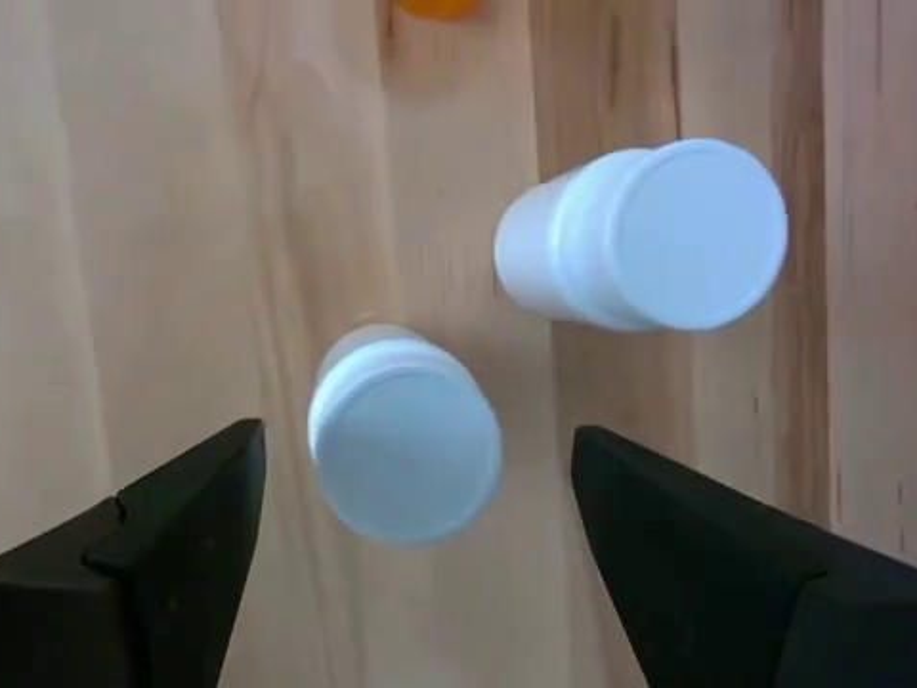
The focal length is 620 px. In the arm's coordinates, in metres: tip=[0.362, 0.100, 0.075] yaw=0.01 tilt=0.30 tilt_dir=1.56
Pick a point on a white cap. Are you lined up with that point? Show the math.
White cap: at (404, 430)
Going straight down, the gripper lands at: (427, 452)
Error right in the picture ≈ -0.004 m
Error up in the picture ≈ 0.004 m
Picture right, in the arm's axes = (cos(yaw), sin(yaw)) = (cos(0.01), sin(0.01)) = (1.000, 0.010)
Picture up, in the arm's axes = (-sin(yaw), cos(yaw)) = (-0.010, 1.000)
Move = error right · picture right + error up · picture up = -0.004 · (1.000, 0.010) + 0.004 · (-0.010, 1.000) = (-0.004, 0.004) m
Target = tip + move = (0.362, 0.100) + (-0.004, 0.004) = (0.358, 0.104) m
Length of the move = √((-0.004)² + 0.004²) = 0.006 m
Lined up (within 0.02 m)? 0.006 < 0.02, so yes
